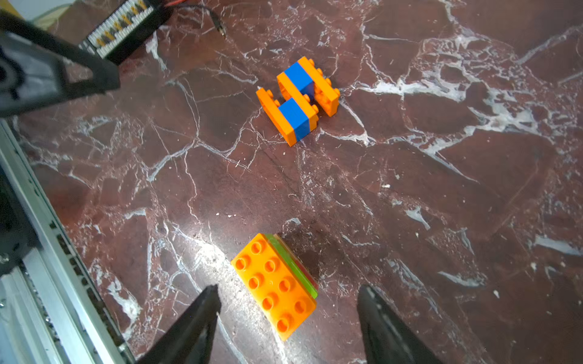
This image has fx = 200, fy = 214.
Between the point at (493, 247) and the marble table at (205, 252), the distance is 11.3 in.
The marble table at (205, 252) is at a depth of 9.2 in.
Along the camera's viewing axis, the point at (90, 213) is 10.6 in out.
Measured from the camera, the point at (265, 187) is 9.4 in away.
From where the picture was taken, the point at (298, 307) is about 5.6 in away.
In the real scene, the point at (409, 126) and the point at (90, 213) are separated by 16.1 in, point to point.
